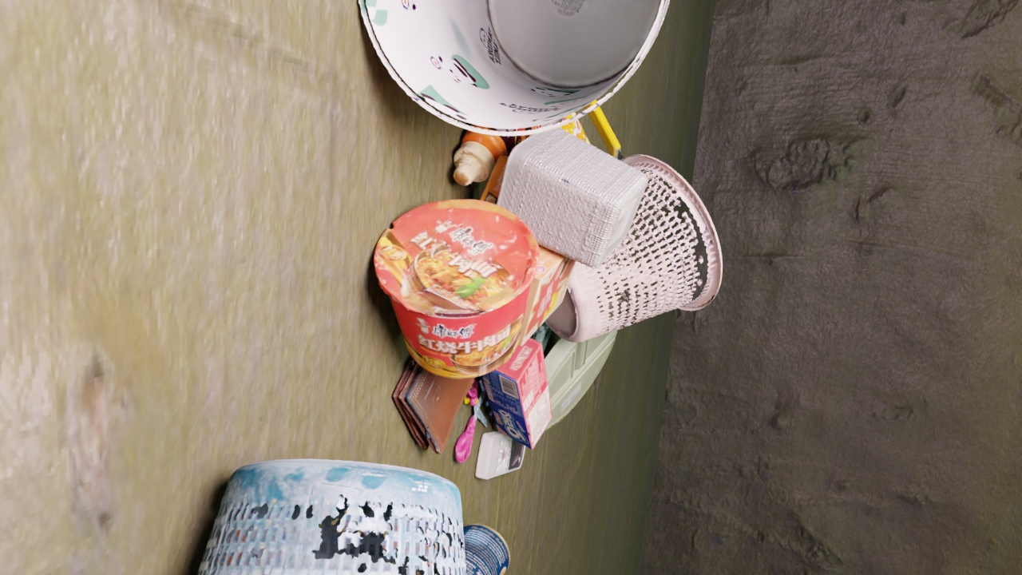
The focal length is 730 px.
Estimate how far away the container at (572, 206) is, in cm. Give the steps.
Edge pixels: (507, 160), (631, 227)
Real size across the view: about 13.5 cm
Size in the image = sqrt((631 - 507)^2 + (227 - 160)^2) = 141 px
Distance = focal length * real size / size in the image = 730 * 13.5 / 141 = 69.9 cm
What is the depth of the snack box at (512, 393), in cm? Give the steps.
Edge pixels: (519, 348), (533, 447)
Real size across the view: about 11.9 cm
Size in the image = sqrt((533 - 519)^2 + (447 - 348)^2) = 100 px
Distance = focal length * real size / size in the image = 730 * 11.9 / 100 = 86.9 cm
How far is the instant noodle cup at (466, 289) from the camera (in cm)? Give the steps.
Edge pixels: (455, 199), (455, 378)
Real size across the view: about 15.8 cm
Size in the image = 378 - 199 = 179 px
Distance = focal length * real size / size in the image = 730 * 15.8 / 179 = 64.4 cm
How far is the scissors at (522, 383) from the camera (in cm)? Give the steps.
Edge pixels: (534, 335), (536, 443)
Real size across the view: about 14.1 cm
Size in the image = sqrt((536 - 534)^2 + (443 - 335)^2) = 108 px
Distance = focal length * real size / size in the image = 730 * 14.1 / 108 = 95.3 cm
